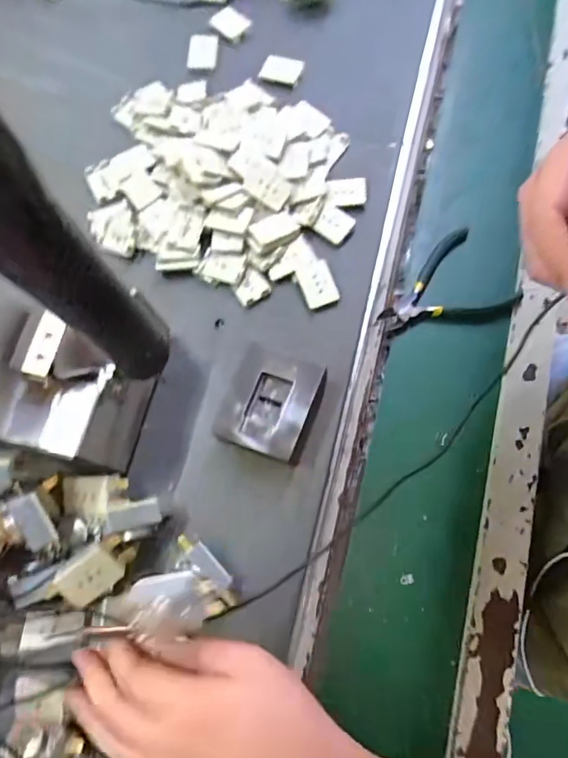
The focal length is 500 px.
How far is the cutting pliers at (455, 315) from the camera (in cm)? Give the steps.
Edge pixels: (378, 319), (519, 294)
True size across the line of sight: about 13.2 cm
Size in pixels = sqrt((519 - 378)^2 + (319 - 294)^2) = 143 px
Distance = focal length * true size / size in pixels = 500 * 13.2 / 143 = 46.2 cm
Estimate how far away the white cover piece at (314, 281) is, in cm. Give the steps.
Edge pixels: (307, 263), (328, 307)
True size across the line of sight: about 4.2 cm
Size in pixels = sqrt((328 - 307)^2 + (307 - 263)^2) = 49 px
Distance = focal length * true size / size in pixels = 500 * 4.2 / 49 = 42.9 cm
